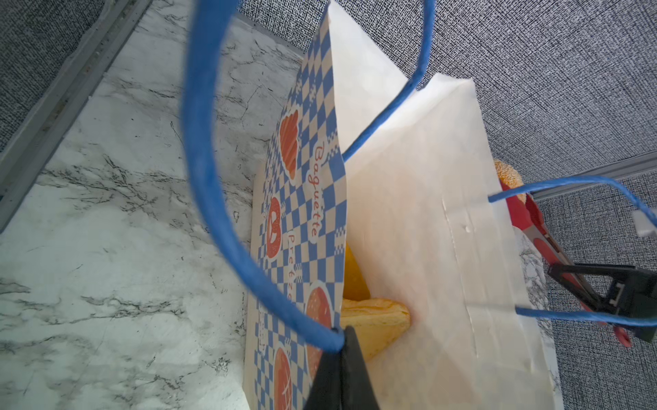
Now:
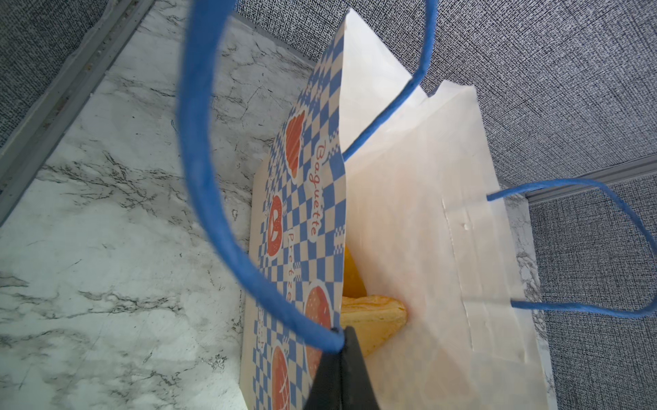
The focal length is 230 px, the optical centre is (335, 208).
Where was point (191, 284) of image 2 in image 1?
[193, 287]
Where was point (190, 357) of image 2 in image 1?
[193, 360]
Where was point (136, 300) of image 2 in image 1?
[138, 305]
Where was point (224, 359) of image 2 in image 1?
[227, 362]
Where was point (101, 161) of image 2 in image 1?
[101, 164]
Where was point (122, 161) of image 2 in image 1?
[122, 164]
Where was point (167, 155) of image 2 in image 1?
[167, 157]
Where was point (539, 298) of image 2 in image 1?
[544, 296]
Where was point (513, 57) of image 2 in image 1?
[518, 50]
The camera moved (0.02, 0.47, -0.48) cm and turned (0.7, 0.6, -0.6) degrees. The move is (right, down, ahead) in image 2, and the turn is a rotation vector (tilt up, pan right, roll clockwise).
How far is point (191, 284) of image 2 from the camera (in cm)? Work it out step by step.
In image 1: (193, 287)
Lens distortion: small
With the camera's turn undone = (193, 287) rotated by (-0.7, -0.6, 0.6) degrees = (188, 289)
Shift in y = 289 - 284 = 5 px, too small to triangulate
Depth by eye ≈ 29.3 cm
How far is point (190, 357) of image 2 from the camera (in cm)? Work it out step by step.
In image 1: (193, 360)
Lens distortion: small, but non-square pixels can throw off triangulation
Depth by eye ≈ 27.6 cm
